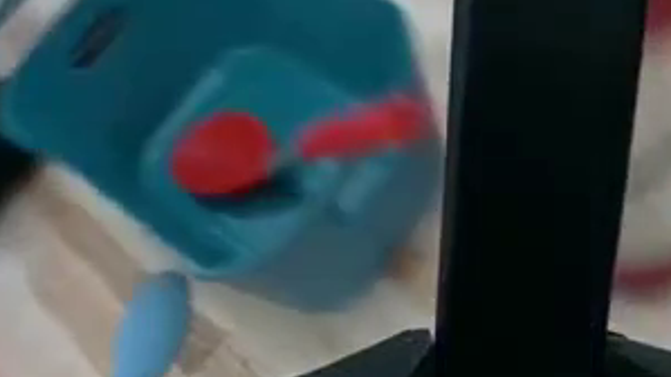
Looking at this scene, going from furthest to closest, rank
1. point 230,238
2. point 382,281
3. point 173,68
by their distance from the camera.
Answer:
point 173,68 → point 230,238 → point 382,281

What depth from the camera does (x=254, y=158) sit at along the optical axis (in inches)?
21.40

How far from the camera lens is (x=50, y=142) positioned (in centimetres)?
53.2

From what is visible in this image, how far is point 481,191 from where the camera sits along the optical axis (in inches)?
3.34

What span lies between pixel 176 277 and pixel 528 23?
1.610ft

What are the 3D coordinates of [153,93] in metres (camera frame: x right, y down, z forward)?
(-0.138, -0.073, 0.600)

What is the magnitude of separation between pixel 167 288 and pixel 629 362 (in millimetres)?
487

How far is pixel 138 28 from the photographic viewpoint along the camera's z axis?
1.886ft

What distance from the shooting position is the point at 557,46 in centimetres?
8.0

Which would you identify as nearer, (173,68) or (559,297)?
(559,297)

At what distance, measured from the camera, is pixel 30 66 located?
0.54 m

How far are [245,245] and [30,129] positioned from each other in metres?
0.16

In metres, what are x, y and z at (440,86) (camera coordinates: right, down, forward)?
(0.076, -0.072, 0.517)

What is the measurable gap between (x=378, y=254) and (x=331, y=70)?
0.537ft

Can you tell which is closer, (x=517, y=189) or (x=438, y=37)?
(x=517, y=189)

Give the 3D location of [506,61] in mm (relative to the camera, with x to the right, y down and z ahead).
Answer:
(19, -14, 81)

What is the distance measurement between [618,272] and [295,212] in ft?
0.77

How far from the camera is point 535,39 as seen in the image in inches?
3.15

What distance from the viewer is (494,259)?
0.09 meters

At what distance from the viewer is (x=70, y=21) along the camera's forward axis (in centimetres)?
54.7

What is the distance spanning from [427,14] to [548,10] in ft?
1.61

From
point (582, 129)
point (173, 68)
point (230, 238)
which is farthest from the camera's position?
point (173, 68)
